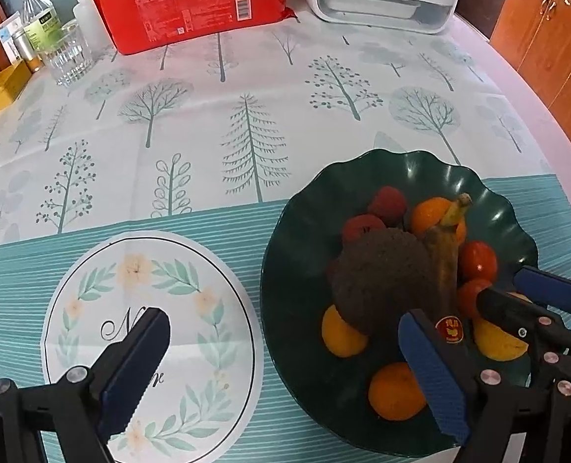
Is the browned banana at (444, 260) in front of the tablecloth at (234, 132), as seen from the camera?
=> yes
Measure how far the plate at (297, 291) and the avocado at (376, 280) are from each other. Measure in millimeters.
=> 69mm
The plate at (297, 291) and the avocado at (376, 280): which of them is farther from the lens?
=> the plate
